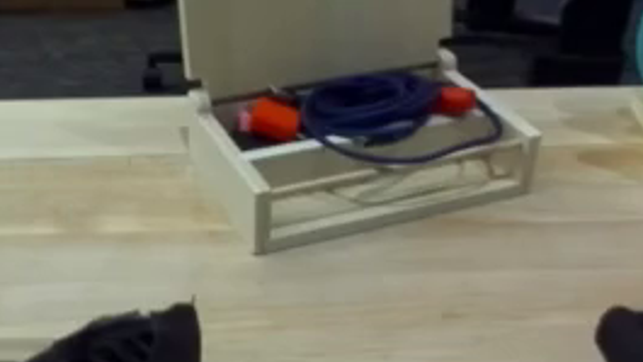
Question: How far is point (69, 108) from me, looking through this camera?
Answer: roughly 25.1 inches

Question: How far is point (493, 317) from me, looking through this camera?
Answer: roughly 18.4 inches

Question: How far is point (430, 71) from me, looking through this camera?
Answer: roughly 24.4 inches

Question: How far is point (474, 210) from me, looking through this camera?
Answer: roughly 21.8 inches

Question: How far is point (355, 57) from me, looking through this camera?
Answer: roughly 23.3 inches

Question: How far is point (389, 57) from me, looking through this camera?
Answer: roughly 23.8 inches

